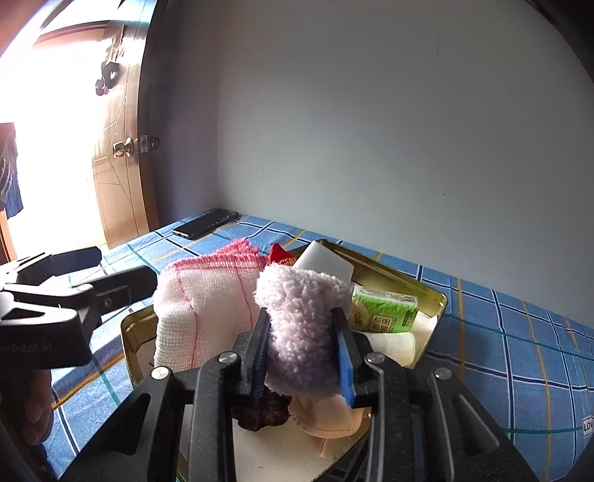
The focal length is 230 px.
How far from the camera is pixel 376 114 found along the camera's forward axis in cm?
31.2

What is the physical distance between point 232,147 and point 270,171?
0.430ft

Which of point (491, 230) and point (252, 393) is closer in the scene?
point (252, 393)

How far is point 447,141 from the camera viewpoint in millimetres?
270

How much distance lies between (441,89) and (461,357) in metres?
0.383

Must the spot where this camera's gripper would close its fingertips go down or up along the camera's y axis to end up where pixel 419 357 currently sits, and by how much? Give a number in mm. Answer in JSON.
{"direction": "down", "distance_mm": 42}

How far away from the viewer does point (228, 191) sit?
55.1cm

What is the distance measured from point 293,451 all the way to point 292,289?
0.405ft

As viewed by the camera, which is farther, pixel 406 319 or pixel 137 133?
pixel 137 133

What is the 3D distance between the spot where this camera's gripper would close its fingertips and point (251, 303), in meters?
0.047

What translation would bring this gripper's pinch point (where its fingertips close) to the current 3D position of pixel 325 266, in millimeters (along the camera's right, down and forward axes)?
(24, -25, 100)

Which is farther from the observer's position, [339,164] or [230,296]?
[339,164]

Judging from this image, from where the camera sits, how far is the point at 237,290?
158 millimetres

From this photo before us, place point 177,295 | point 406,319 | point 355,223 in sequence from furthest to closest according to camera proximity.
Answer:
point 355,223 > point 406,319 > point 177,295

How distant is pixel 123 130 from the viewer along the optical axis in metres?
0.490

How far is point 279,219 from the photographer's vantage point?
50.1 centimetres

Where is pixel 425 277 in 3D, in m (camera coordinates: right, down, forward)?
(0.208, 0.036, 0.337)

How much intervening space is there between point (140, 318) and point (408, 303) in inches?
10.12

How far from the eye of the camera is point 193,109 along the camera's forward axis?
0.501 meters

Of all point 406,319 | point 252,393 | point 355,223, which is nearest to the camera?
point 252,393

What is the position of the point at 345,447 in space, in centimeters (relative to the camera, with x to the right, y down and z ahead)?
(3.3, 13.8, 11.8)

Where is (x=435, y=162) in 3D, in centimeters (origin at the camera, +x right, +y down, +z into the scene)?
(21.6, -14.8, 29.6)

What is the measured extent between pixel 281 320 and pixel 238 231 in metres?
0.385

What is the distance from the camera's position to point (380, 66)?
0.266m

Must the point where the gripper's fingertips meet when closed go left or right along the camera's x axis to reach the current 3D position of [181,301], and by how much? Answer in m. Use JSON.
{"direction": "left", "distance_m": 0.079}

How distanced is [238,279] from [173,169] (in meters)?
0.683

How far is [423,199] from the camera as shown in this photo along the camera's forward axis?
1.087ft
